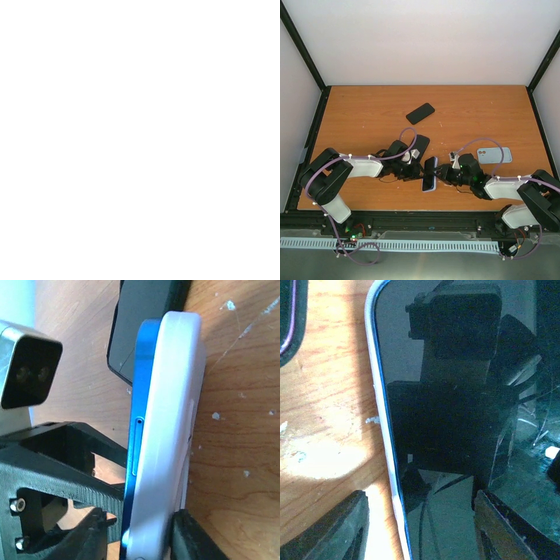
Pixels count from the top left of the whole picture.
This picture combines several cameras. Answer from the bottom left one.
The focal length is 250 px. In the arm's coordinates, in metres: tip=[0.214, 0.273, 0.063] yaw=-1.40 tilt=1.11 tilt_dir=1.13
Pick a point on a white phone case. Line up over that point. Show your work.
White phone case: at (170, 408)
Going straight down, the gripper lands at: (234, 501)
Gap right in the image ≈ 0.024 m (as if seen from straight overhead; perspective puts the point's pixel left of the landing spot)
Gap up in the image ≈ 0.038 m
Image right, in the arm's axes = (cos(yaw), sin(yaw)) = (cos(-1.40), sin(-1.40)) = (0.170, -0.985)
Image up, in the arm's axes = (-sin(yaw), cos(yaw)) = (0.985, 0.170)
Move = gap right × image right + gap up × image up = 0.024 × (0.170, -0.985) + 0.038 × (0.985, 0.170) = (0.042, -0.017) m
New position = tip + move = (0.214, 0.273) + (0.042, -0.017) = (0.256, 0.256) m
Length of the move = √(0.042² + (-0.017)²) = 0.045 m
Lined up already (within 0.02 m)? 0.045 ≥ 0.02, so no
